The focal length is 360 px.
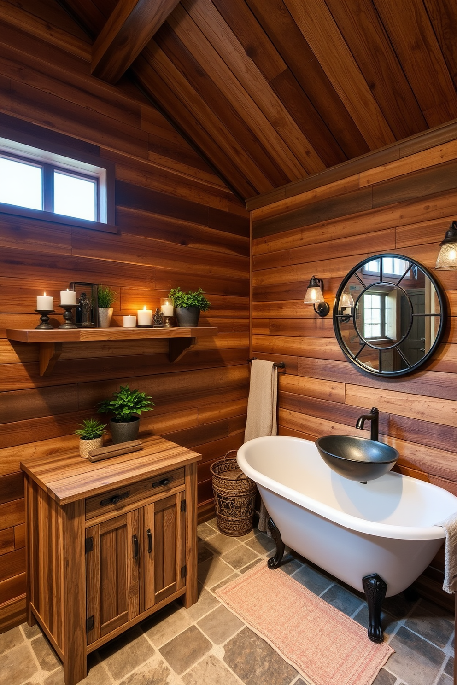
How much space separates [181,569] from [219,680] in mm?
480

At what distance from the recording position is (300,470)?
2.45m

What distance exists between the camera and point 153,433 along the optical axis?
7.80 feet

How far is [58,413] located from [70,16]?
2173 mm

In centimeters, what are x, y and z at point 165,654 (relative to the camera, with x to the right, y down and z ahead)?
(-29, 142, 162)

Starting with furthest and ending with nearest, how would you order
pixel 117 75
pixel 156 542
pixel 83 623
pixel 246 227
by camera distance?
pixel 246 227 → pixel 117 75 → pixel 156 542 → pixel 83 623

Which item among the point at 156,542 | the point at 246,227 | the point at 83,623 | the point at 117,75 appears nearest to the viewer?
the point at 83,623

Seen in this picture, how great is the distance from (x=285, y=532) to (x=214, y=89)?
8.74ft

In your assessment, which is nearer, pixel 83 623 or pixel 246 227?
pixel 83 623

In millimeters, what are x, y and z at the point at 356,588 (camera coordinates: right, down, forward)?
(638, 1222, 1774)

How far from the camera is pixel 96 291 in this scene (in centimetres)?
198

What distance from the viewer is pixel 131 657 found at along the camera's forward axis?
5.27ft

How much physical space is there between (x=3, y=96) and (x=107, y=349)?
135cm

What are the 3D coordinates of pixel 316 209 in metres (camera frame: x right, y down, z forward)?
(0.62, -0.93, 2.51)

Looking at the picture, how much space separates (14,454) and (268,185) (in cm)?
244

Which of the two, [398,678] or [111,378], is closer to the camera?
[398,678]

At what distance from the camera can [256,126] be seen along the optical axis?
90.2 inches

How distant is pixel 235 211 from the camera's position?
2906 millimetres

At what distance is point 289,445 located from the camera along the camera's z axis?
2.50 meters

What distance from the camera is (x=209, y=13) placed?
1789 mm

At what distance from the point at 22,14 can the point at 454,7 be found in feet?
6.56

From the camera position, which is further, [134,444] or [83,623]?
[134,444]

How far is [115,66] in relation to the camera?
2.00 metres
